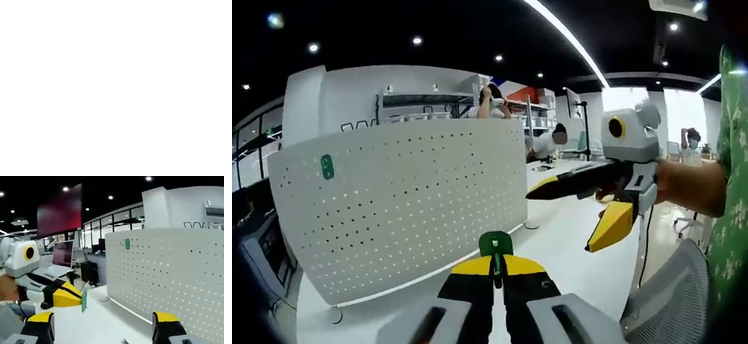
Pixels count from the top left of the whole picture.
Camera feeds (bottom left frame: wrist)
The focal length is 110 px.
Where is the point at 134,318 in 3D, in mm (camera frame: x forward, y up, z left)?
(413, -257, -103)

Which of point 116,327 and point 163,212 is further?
point 163,212

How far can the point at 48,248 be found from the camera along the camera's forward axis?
437.8 cm

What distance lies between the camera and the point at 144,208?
2.624m

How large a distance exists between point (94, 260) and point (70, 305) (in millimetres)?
2703

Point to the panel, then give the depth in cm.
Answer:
(192, 285), 24.0 cm

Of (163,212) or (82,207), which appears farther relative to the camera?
(163,212)

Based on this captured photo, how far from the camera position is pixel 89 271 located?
105.19 inches

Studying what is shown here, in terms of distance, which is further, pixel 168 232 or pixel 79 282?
pixel 79 282

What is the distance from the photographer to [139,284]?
410 mm

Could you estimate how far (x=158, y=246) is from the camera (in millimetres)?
327

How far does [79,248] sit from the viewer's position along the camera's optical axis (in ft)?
16.252

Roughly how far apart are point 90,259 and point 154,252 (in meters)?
2.718

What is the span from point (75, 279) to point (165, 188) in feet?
12.537

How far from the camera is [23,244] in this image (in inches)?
5.57

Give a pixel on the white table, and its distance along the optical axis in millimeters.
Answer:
(91, 341), 287 millimeters

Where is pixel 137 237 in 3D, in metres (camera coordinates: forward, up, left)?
(0.391, 0.085, -0.098)

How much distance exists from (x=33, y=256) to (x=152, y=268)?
354 millimetres

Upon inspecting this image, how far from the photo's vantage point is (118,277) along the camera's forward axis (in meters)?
0.516
